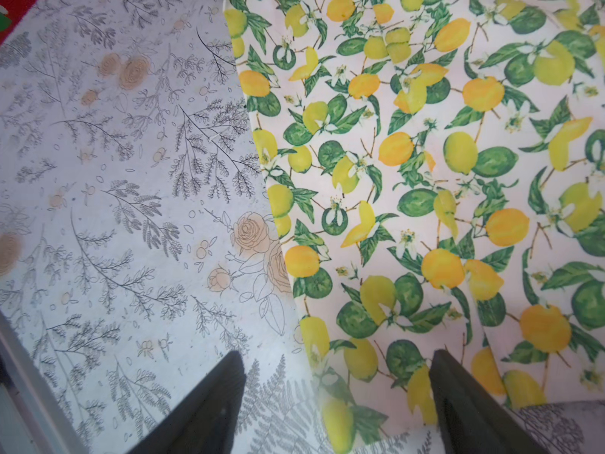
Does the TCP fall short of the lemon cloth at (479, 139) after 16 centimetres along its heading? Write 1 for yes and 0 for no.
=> 0
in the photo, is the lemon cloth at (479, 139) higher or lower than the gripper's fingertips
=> The lemon cloth at (479, 139) is higher in the photo.
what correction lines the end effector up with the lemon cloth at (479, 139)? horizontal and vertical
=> Go 8.8 centimetres right and 6.0 centimetres up.
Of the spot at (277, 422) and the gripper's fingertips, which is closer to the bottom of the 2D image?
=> The spot at (277, 422) is nearer the bottom of the 2D image than the gripper's fingertips.
